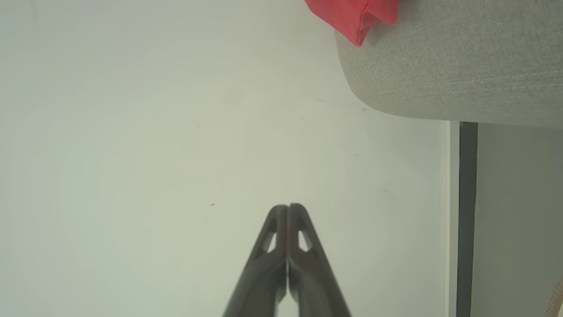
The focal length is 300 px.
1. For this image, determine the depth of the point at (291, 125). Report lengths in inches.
Maybe 24.9in.
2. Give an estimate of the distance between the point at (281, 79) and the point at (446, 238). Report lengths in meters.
About 0.543m.
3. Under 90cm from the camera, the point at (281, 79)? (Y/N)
Y
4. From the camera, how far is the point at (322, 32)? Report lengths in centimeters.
About 61.2cm.
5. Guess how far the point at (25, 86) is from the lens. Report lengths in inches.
23.0in from the camera.
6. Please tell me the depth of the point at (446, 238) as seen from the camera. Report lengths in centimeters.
The depth is 70.2cm.
